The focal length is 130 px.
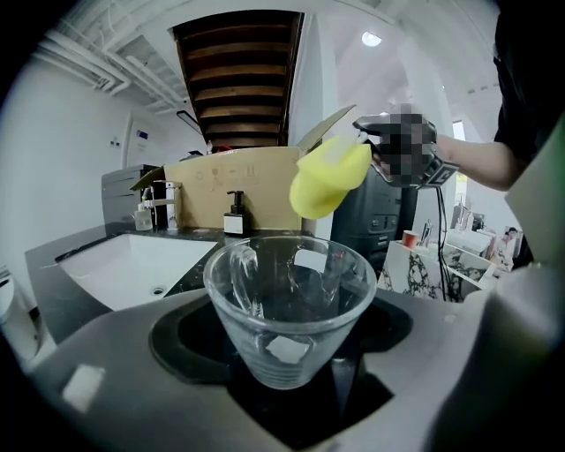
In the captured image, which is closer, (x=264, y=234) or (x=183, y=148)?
(x=264, y=234)

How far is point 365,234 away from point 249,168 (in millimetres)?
776

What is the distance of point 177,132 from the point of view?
7.143ft

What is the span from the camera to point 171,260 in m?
0.228

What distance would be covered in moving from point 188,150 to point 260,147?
327.3cm

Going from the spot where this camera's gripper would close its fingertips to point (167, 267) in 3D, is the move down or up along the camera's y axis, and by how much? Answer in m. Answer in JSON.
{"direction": "down", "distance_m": 0.032}

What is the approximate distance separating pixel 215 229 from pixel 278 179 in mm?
279

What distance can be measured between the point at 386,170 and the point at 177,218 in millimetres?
597

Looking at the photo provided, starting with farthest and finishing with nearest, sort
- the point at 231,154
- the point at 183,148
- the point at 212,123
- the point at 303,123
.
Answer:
1. the point at 183,148
2. the point at 212,123
3. the point at 303,123
4. the point at 231,154

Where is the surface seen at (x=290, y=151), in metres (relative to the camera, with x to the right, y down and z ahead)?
(0.018, -0.223, 0.384)

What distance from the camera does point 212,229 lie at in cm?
44.0

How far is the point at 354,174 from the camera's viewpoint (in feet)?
0.273

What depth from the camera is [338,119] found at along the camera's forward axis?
36.5cm

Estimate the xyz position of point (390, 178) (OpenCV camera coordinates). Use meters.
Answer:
(0.166, -0.070, 0.170)

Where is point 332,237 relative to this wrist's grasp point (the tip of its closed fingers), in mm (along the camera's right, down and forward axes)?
(327, 43, 784)

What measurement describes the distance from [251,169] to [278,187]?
104mm

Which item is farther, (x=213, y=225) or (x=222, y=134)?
(x=222, y=134)

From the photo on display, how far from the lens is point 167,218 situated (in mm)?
381

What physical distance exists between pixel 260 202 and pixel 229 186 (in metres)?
0.118

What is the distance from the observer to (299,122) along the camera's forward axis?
1138 mm

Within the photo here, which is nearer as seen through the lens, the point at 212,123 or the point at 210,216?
the point at 210,216

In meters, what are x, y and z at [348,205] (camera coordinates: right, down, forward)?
(0.414, -0.116, 0.810)

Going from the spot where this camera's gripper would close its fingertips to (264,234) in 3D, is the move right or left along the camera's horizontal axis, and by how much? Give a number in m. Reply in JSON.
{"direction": "left", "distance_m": 0.072}

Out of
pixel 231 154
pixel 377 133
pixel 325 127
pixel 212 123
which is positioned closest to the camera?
pixel 377 133

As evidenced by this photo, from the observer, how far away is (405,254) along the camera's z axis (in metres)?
0.447

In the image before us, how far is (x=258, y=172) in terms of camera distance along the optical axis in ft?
1.323

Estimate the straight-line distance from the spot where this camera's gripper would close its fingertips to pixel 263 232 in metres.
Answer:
0.344
